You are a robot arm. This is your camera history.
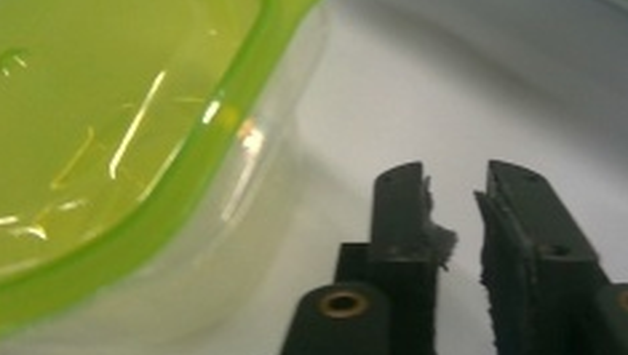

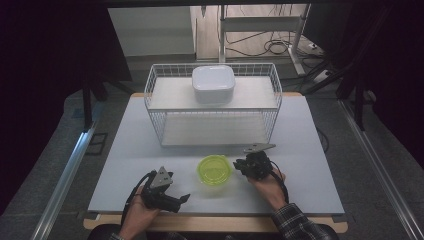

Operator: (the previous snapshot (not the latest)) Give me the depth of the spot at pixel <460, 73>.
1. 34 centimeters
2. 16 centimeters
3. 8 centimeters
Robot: 2. 16 centimeters
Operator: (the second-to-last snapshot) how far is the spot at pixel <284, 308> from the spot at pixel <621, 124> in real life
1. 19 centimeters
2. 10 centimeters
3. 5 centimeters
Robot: 2. 10 centimeters
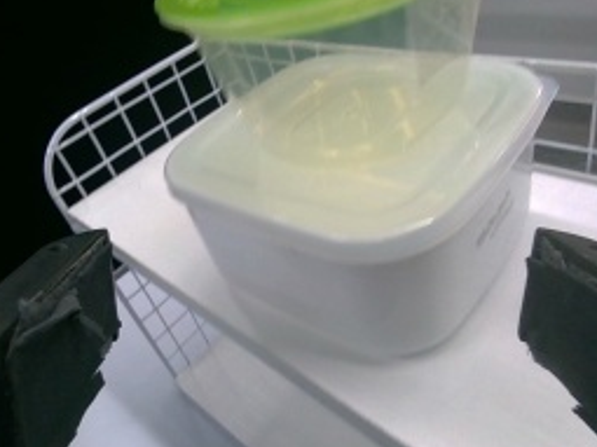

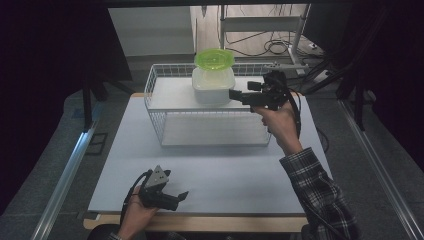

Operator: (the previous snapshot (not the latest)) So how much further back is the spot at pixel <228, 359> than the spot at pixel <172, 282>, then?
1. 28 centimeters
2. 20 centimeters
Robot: 2. 20 centimeters
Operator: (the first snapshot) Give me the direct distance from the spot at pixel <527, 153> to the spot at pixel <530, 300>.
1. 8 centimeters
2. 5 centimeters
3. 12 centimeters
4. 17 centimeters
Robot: 1. 8 centimeters
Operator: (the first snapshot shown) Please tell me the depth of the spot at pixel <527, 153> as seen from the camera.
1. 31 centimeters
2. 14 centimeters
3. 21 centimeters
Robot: 2. 14 centimeters
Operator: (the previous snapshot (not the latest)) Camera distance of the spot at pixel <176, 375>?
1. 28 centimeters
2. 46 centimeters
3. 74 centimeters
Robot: 2. 46 centimeters
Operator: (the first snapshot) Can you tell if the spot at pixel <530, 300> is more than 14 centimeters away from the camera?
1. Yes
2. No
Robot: 2. No
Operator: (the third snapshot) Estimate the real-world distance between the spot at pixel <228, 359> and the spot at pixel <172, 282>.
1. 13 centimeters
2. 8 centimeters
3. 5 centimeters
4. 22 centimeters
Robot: 4. 22 centimeters
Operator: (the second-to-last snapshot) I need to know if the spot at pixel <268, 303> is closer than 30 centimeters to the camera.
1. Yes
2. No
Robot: 1. Yes
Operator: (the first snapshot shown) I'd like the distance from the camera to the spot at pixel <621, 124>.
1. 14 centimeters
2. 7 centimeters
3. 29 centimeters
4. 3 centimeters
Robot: 1. 14 centimeters
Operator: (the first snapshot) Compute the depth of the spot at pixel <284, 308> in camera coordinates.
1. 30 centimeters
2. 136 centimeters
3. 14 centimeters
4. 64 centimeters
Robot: 3. 14 centimeters
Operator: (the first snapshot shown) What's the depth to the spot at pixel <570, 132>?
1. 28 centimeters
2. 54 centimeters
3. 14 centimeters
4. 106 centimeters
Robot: 3. 14 centimeters
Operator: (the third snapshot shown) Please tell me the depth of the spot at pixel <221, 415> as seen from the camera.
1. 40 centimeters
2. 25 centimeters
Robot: 1. 40 centimeters
